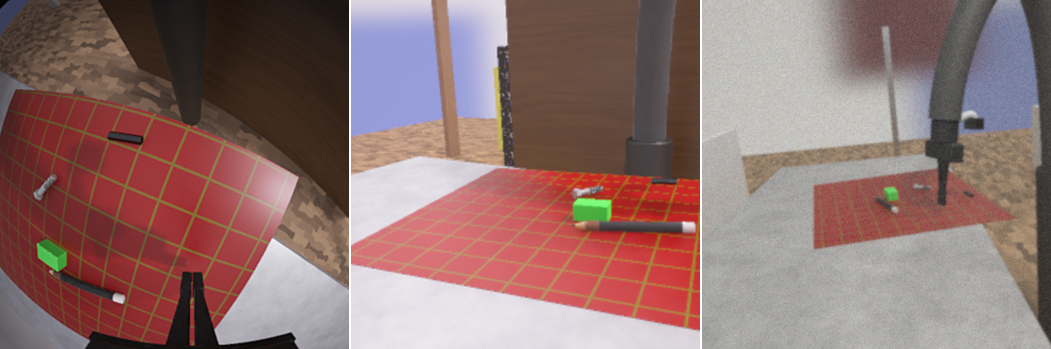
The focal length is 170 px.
<question>is the bolt at 44,188 nearer to camera compared to the surface at 299,206
True or false?</question>
<answer>True.</answer>
<question>is the marker at 88,287 nearer to camera compared to the surface at 233,36
True or false?</question>
<answer>True.</answer>
<question>is the block at 52,254 nearer to camera compared to the surface at 278,128
True or false?</question>
<answer>True.</answer>
<question>is the surface at 213,110 nearer to camera compared to the surface at 234,206
True or false?</question>
<answer>False.</answer>
<question>distance camera the surface at 115,287
Give it in mm. Roughly is fine. Reply in plain English.</question>
<answer>The distance between the camera and the surface at 115,287 comes out to 165 mm.</answer>
<question>Kindly provide the distance between the bolt at 44,188 and the marker at 88,287. Give it in mm. Roughly is fine. Reply in plain English.</question>
<answer>The bolt at 44,188 and the marker at 88,287 are 131 mm apart.</answer>
